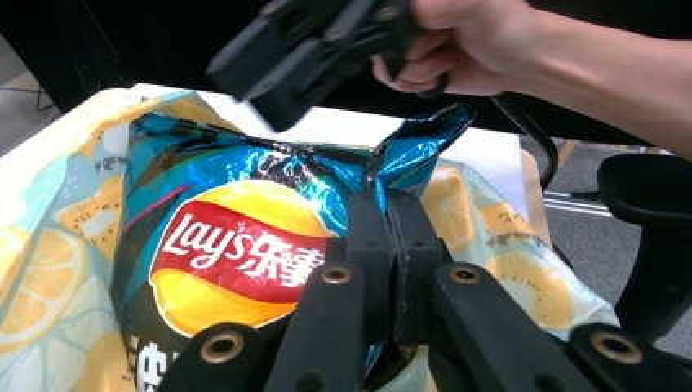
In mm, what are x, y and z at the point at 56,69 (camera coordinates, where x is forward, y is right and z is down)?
(1133, -936, -409)

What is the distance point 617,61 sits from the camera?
0.672ft

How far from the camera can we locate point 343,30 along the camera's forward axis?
0.490ft

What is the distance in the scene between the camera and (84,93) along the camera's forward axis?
4.073 ft

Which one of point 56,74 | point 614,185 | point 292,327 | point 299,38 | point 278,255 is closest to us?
point 292,327

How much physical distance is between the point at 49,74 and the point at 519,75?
1425mm

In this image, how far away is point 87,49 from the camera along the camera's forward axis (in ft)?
3.870

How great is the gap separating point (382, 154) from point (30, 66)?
4.588 ft

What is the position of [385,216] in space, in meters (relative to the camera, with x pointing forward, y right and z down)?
(0.099, 0.011, 0.006)

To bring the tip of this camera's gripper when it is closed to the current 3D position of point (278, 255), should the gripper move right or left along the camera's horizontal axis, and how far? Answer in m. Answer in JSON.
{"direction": "left", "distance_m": 0.032}

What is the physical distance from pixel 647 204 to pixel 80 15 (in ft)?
4.897

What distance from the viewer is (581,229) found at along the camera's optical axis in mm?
1170

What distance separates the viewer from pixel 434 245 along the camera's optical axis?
82 mm

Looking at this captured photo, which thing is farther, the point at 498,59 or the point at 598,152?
the point at 598,152

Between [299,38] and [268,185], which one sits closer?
[268,185]

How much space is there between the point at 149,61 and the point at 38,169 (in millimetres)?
1102

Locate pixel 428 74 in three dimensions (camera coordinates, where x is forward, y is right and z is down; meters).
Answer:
(0.216, 0.050, -0.074)

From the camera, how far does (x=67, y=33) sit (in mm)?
1119

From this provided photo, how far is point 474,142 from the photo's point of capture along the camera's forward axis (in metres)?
0.404

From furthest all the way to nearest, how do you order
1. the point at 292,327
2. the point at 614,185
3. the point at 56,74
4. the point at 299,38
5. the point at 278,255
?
the point at 56,74 → the point at 614,185 → the point at 299,38 → the point at 278,255 → the point at 292,327

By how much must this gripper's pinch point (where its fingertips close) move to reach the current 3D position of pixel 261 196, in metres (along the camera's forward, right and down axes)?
(0.023, -0.042, -0.007)

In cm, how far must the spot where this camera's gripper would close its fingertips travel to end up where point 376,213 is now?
1.5

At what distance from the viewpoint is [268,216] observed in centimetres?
13.0

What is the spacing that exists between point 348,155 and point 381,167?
2.7 centimetres

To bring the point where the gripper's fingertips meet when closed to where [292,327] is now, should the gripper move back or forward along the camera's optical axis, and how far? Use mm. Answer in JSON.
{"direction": "back", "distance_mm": 56}

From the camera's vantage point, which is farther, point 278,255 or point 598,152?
point 598,152

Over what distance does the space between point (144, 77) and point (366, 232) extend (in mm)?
1541
